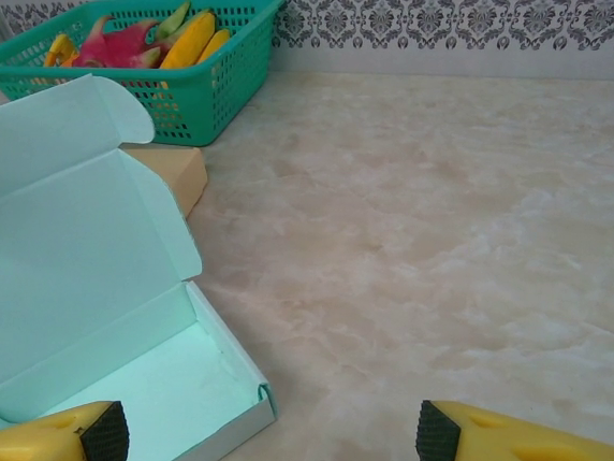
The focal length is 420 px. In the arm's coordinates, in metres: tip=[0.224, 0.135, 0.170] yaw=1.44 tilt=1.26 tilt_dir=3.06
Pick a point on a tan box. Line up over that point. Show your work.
Tan box: at (180, 167)
Spot straight below the gripper: below the picture
Error right in the picture ≈ -0.102 m
Error up in the picture ≈ 0.308 m
Picture right, in the arm's axes = (cos(yaw), sin(yaw)) = (cos(1.44), sin(1.44)) = (0.130, 0.991)
Picture up, in the arm's axes = (-sin(yaw), cos(yaw)) = (-0.991, 0.130)
Move = error right * picture right + error up * picture up = -0.102 * (0.130, 0.991) + 0.308 * (-0.991, 0.130) = (-0.318, -0.061) m
Goal = tip + move = (0.224, 0.135) + (-0.318, -0.061) = (-0.094, 0.074) m
Length of the move = sqrt((-0.318)^2 + (-0.061)^2) = 0.324 m
Lined up before moving (within 0.02 m)? 0.324 >= 0.02, so no
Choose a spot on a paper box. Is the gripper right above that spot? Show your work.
Paper box: at (63, 301)
Spot straight below the gripper: below the picture
Error right in the picture ≈ -0.138 m
Error up in the picture ≈ 0.123 m
Picture right, in the arm's axes = (cos(yaw), sin(yaw)) = (cos(1.44), sin(1.44)) = (0.130, 0.991)
Picture up, in the arm's axes = (-sin(yaw), cos(yaw)) = (-0.991, 0.130)
Move = error right * picture right + error up * picture up = -0.138 * (0.130, 0.991) + 0.123 * (-0.991, 0.130) = (-0.140, -0.121) m
Goal = tip + move = (0.224, 0.135) + (-0.140, -0.121) = (0.084, 0.014) m
Length of the move = sqrt((-0.140)^2 + (-0.121)^2) = 0.185 m
Lined up (within 0.02 m)? 0.185 >= 0.02, so no
